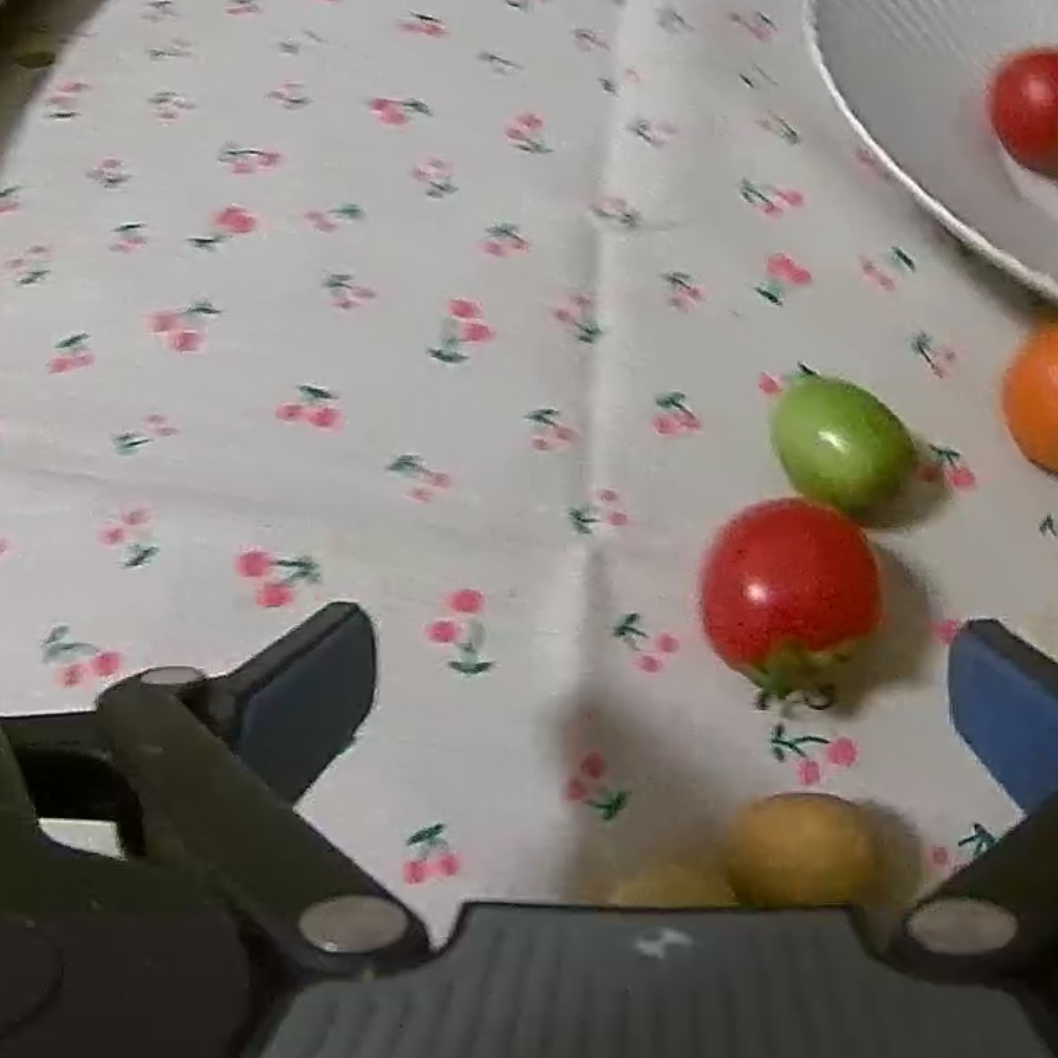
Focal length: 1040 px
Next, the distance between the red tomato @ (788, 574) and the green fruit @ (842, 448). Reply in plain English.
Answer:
Somewhere around 1.6 in.
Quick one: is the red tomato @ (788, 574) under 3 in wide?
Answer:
Yes.
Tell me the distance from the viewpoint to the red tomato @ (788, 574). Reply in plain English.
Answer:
It's roughly 7.4 in from the lens.
